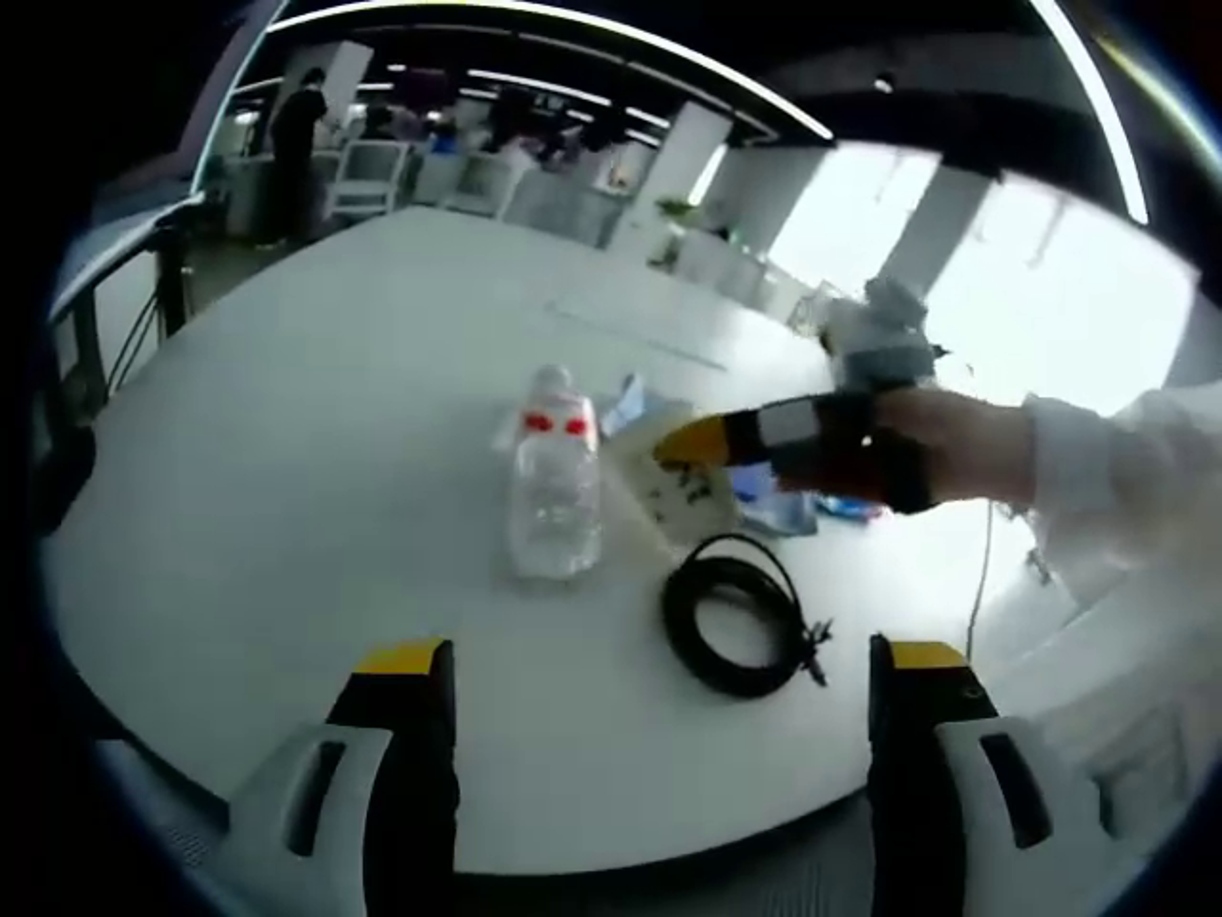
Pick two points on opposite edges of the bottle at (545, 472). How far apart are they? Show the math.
True size ~ 5.4 cm
Edges: (510, 472), (600, 472)
Size in pixels = 600 - 510 = 90 px
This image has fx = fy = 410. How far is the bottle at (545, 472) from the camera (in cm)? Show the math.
Depth = focal length * true size / size in pixels = 410 * 5.4 / 90 = 24.6 cm
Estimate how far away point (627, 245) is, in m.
2.846
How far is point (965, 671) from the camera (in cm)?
7.1
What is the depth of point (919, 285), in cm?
223.6
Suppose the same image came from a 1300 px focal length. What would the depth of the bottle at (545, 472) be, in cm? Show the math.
Depth = focal length * true size / size in pixels = 1300 * 5.4 / 90 = 78.0 cm
